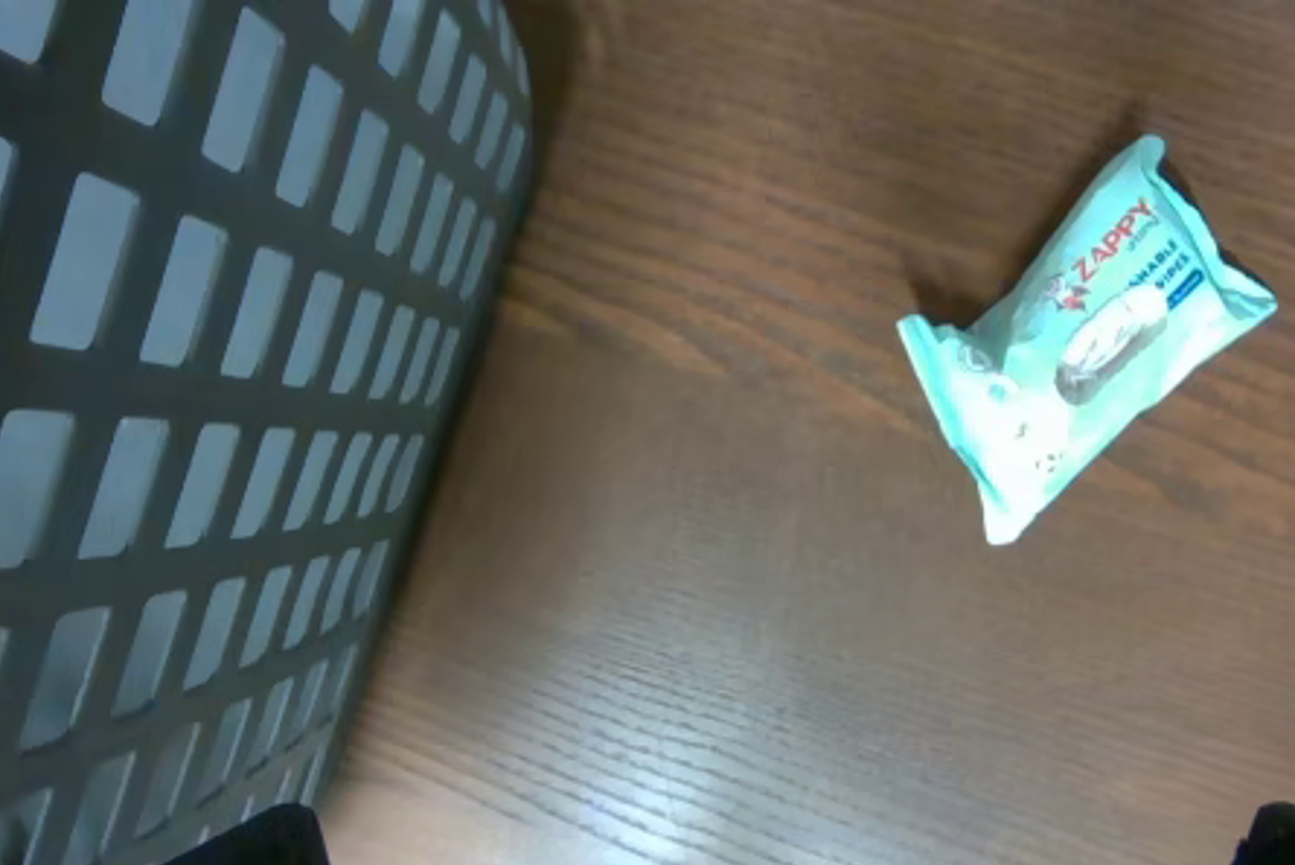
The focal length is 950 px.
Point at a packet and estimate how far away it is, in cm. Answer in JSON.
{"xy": [1130, 304], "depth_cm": 29.7}
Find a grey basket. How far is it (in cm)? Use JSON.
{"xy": [178, 199], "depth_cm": 15.7}
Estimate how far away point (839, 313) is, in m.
0.342
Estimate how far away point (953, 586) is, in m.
0.343
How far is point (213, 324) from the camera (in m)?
0.179
